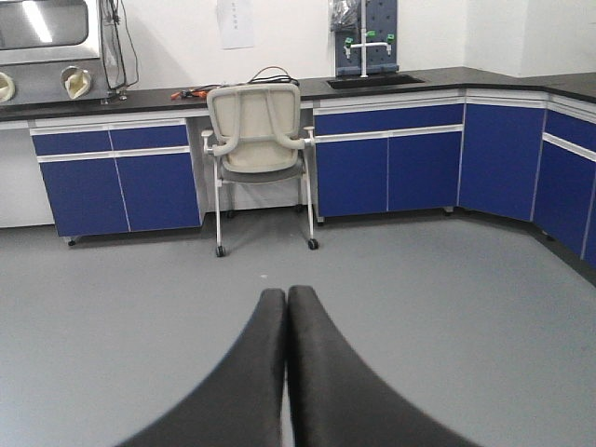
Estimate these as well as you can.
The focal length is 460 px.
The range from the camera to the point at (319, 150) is 2.4 m.
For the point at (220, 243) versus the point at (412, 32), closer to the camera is the point at (220, 243).
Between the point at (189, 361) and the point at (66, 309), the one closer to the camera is the point at (189, 361).
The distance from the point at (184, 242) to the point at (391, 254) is 1.1 m.
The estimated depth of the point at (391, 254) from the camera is 2.2 m.
